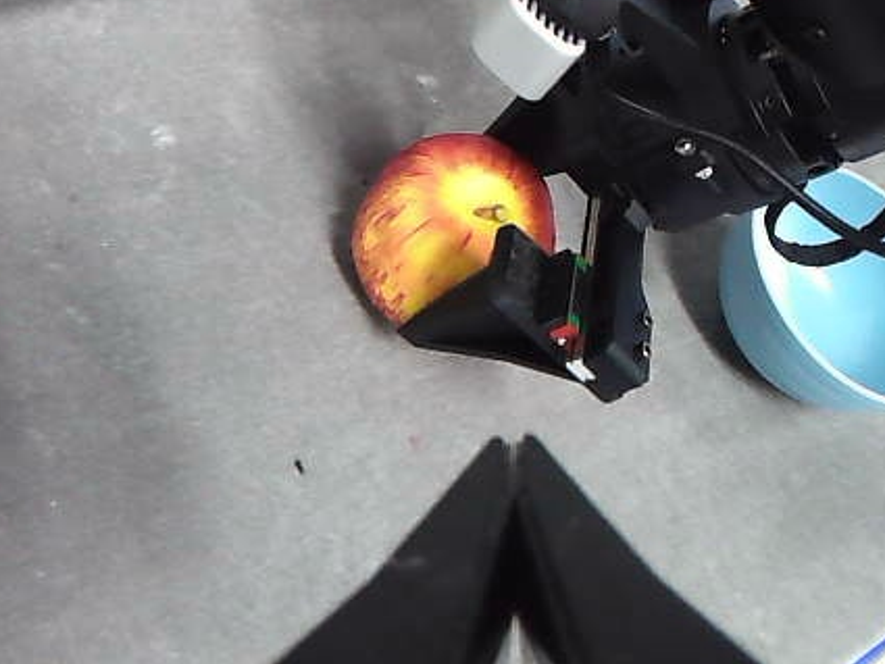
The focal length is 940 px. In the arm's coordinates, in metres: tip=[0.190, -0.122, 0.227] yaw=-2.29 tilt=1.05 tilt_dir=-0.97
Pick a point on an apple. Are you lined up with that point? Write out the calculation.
Apple: pixel (448, 232)
Going straight down, the gripper lands: below the image
Offset right in the image ≈ 0.037 m
Offset up in the image ≈ 0.148 m
Image right, in the arm's axes = (cos(yaw), sin(yaw)) = (cos(-2.29), sin(-2.29)) = (-0.659, -0.752)
Image up, in the arm's axes = (-sin(yaw), cos(yaw)) = (0.752, -0.659)
Move = offset right * image right + offset up * image up = 0.037 * (-0.659, -0.752) + 0.148 * (0.752, -0.659) = (0.087, -0.125) m
New position = tip + move = (0.190, -0.122) + (0.087, -0.125) = (0.277, -0.247) m
Distance to move = sqrt(0.087^2 + (-0.125)^2) = 0.152 m
Lined up (within 0.02 m)? 0.152 >= 0.02, so no
